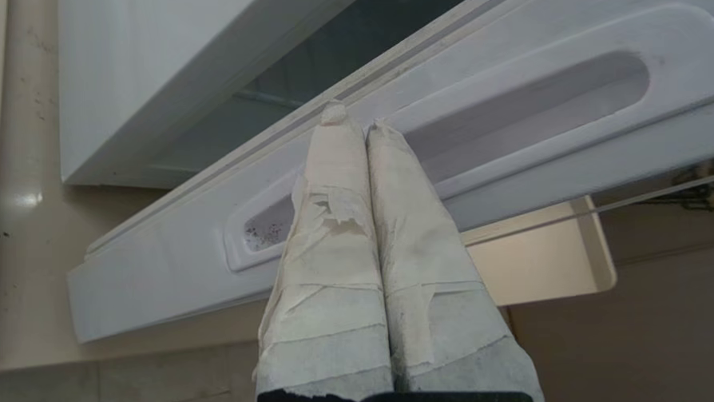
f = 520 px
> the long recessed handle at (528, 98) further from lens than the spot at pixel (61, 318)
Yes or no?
No
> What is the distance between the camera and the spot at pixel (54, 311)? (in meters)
0.279 meters
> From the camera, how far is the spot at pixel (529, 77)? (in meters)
0.120 meters
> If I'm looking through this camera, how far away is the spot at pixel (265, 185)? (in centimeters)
17.6 centimeters
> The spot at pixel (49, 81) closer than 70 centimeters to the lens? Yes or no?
Yes
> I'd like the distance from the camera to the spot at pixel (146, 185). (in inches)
12.7 inches
